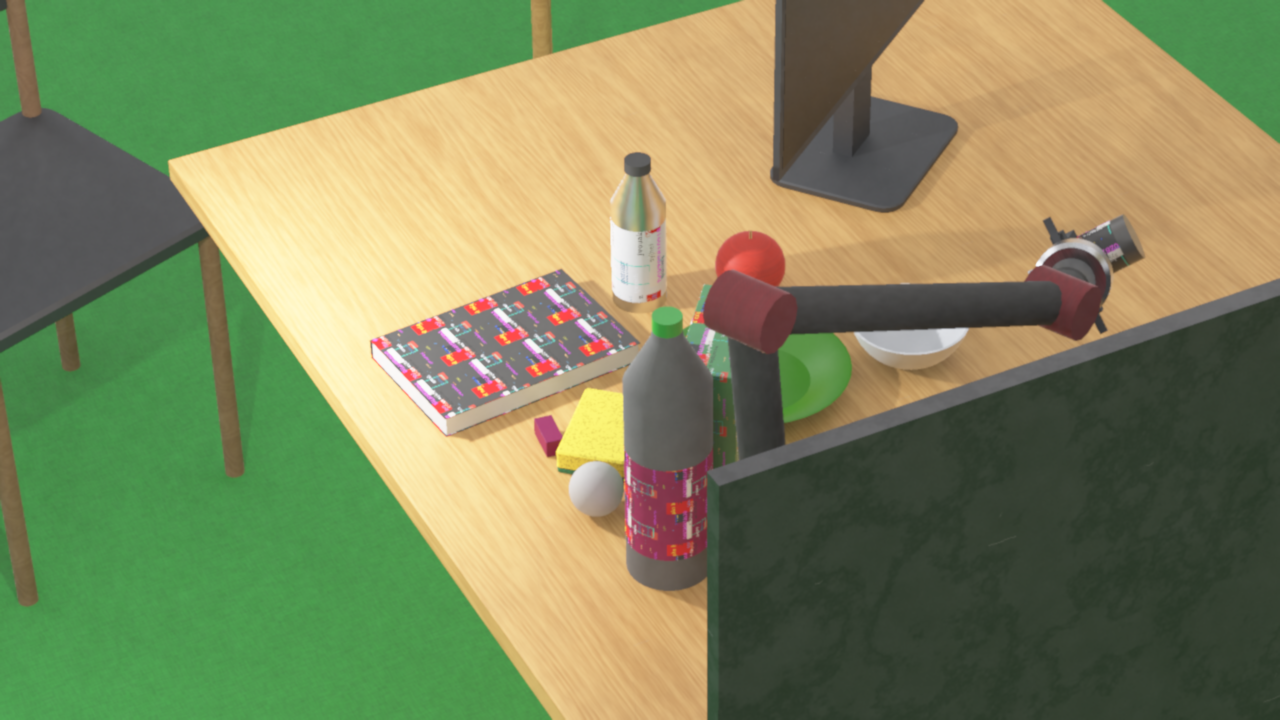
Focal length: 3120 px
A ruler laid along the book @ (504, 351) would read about 0.25 m.
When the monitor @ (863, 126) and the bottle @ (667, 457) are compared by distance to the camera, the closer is the bottle.
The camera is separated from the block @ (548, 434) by 3.30 m.
